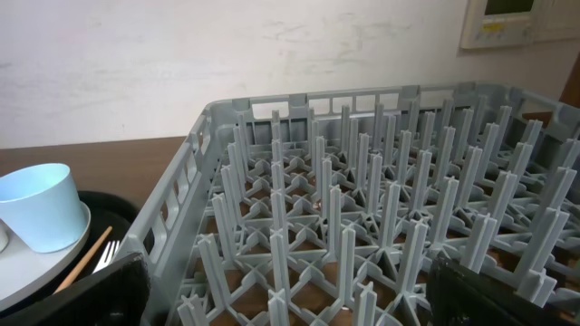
Operator: Does the end effector need a leftward or rightward shift to align with the light blue cup at pixel (41, 211)?
Robot: left
Operator: find the forward offset of the light blue cup at pixel (41, 211) from the fingertips along the tool axis
Use cm.
Robot: roughly 18.5 centimetres
